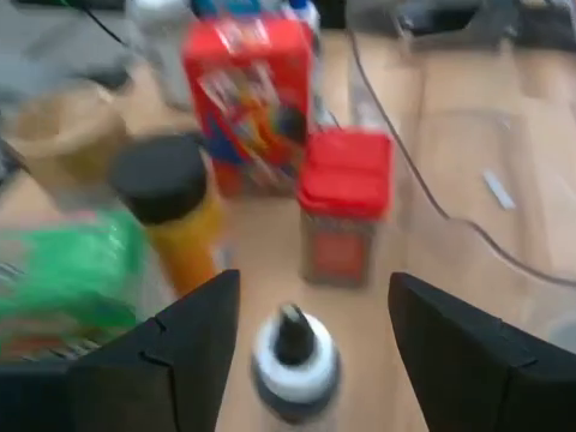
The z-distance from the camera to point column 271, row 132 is 0.26 m.
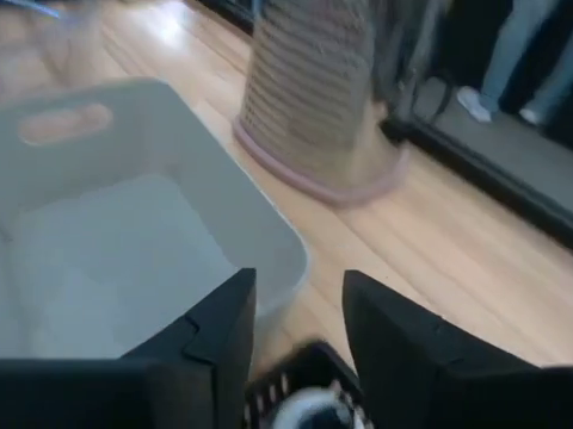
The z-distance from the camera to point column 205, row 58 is 0.46 m.
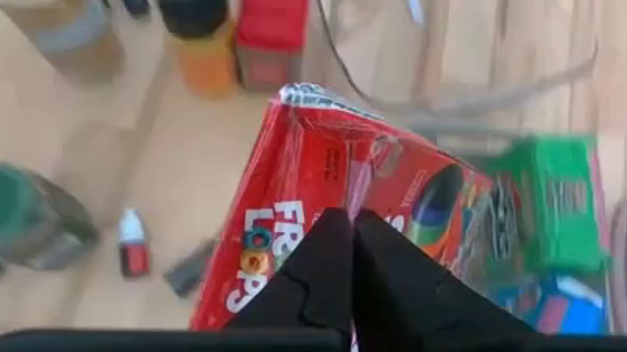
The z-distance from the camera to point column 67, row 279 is 0.36 m.
